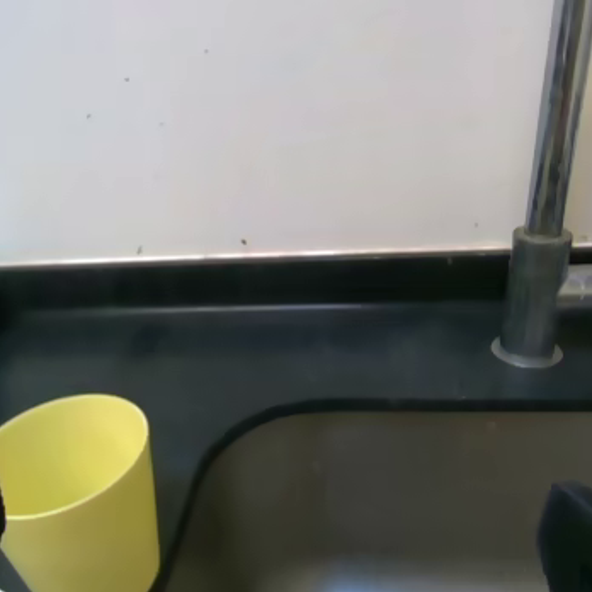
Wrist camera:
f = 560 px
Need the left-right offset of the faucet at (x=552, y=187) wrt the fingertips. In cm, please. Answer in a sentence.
The left-right offset of the faucet at (x=552, y=187) with respect to the end effector is 16.7 centimeters to the right.
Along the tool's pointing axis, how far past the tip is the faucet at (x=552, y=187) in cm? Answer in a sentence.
The gripper's remaining advance to be level with the faucet at (x=552, y=187) is 27.2 centimeters.
